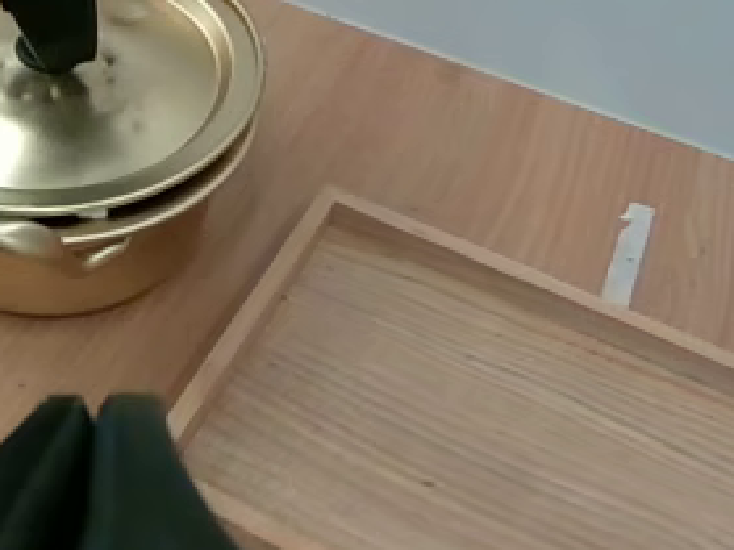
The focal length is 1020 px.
Out of pixel [656, 351] and the pot seen at [38, 264], the one further from the camera is pixel [656, 351].
Between pixel [493, 198] and pixel [211, 332], the one that comes first in depth is pixel [211, 332].
Comparing pixel [574, 346] with pixel [85, 214], the object at greater depth is pixel [574, 346].
